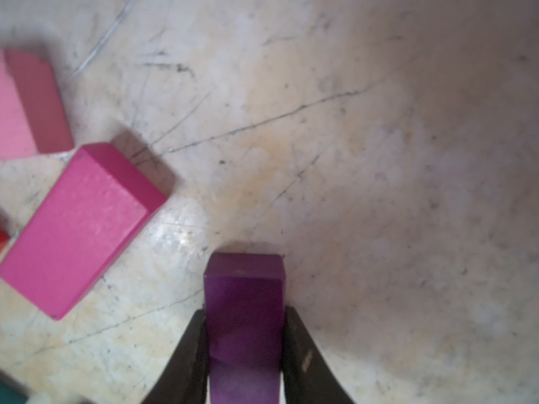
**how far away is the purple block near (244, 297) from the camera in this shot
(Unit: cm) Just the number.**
8.0

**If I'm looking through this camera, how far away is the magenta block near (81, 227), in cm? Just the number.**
7.8

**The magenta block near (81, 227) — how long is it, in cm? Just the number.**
6.2

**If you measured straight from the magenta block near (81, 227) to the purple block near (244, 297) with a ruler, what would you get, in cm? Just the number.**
6.1

